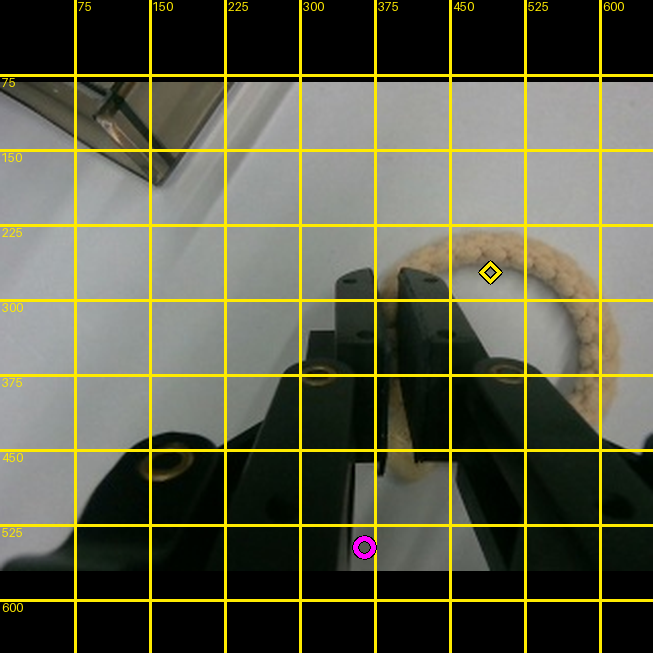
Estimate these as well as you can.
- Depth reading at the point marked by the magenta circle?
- about 10.5 centimetres
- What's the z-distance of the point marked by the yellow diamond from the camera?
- about 11.1 centimetres
